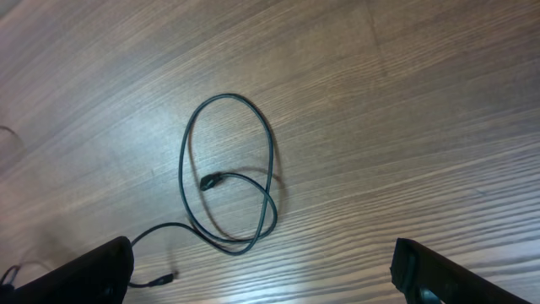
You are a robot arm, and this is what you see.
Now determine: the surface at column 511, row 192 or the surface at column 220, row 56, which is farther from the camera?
the surface at column 220, row 56
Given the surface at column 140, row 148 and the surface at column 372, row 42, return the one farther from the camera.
the surface at column 140, row 148
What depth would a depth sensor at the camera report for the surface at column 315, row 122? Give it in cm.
36.1 cm
